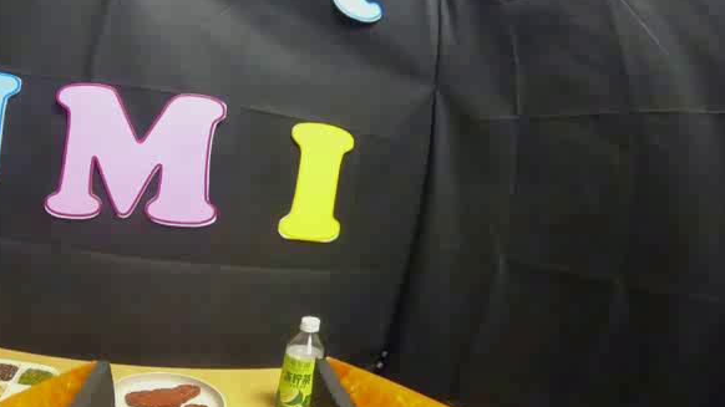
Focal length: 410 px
- how far apart point (298, 372) and the divided tray @ (9, 378)
(Unit: m)
- ~0.478 m
- From the camera's point of view, is the bottle @ (299, 369) or point (390, 194) farther away?
- Point (390, 194)
- What's the distance to the divided tray @ (9, 378) from the camera position (m)?
- ~0.410 m
- please estimate depth for point (298, 372)
(Unit: m)
- ~0.560 m
